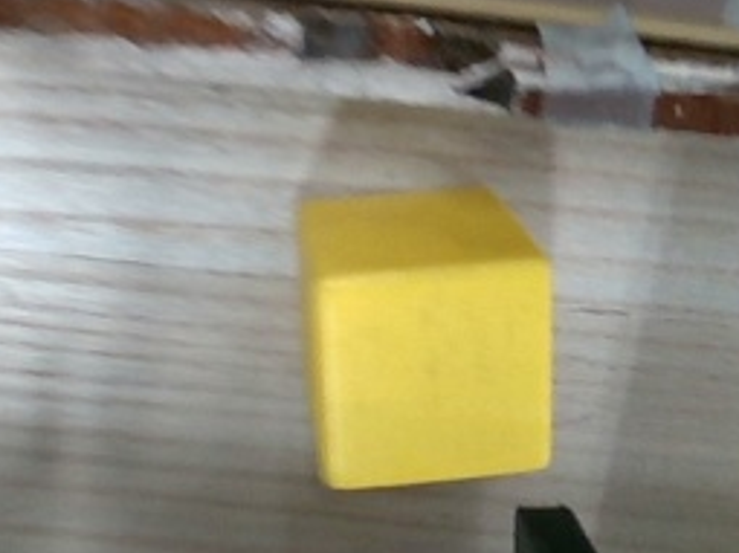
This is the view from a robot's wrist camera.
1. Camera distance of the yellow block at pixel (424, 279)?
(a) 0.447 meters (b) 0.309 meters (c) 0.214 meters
c
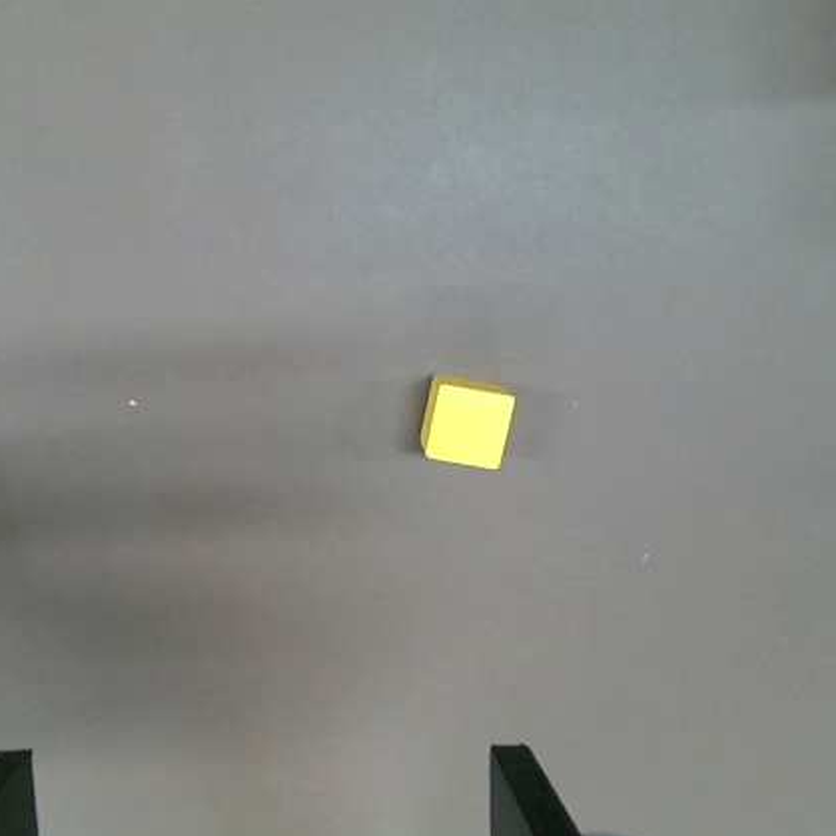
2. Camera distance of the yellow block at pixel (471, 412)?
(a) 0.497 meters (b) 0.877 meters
a
